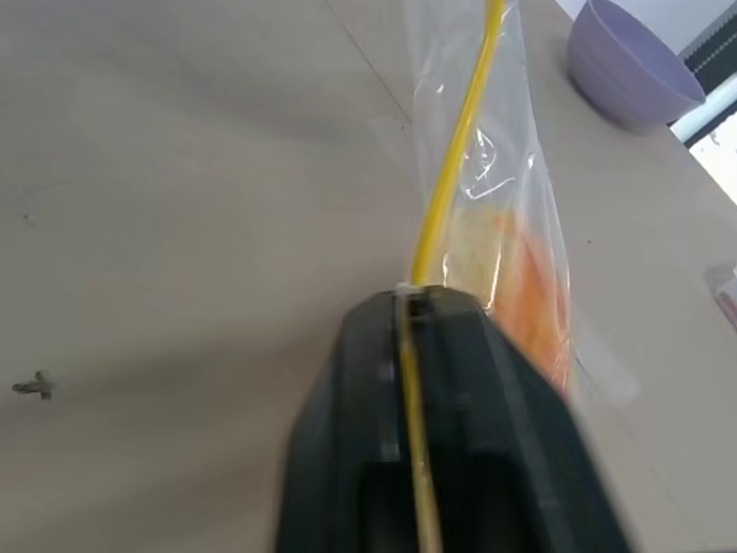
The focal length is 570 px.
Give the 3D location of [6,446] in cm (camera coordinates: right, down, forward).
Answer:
(-7.4, 3.5, 11.6)

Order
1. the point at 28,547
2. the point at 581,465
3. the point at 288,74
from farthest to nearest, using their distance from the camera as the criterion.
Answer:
the point at 288,74
the point at 28,547
the point at 581,465

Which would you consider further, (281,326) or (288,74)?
(288,74)

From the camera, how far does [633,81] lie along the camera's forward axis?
43.0 centimetres

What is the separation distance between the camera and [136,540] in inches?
4.70

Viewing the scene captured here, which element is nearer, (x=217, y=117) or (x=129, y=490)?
(x=129, y=490)

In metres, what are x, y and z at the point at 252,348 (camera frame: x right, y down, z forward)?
(-0.032, 0.020, 0.161)

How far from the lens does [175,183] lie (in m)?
0.177

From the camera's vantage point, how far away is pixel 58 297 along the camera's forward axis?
0.138 metres

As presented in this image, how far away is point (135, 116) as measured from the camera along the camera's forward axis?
182mm

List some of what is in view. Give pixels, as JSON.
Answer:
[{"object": "snack", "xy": [517, 275]}]

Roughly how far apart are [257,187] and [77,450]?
0.103 metres

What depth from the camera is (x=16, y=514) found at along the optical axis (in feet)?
0.362

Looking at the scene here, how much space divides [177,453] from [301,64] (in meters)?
0.182

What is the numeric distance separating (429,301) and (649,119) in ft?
1.463

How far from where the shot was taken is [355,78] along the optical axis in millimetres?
271

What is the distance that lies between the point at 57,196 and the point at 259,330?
66 millimetres

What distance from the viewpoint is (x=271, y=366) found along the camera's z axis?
0.161 metres
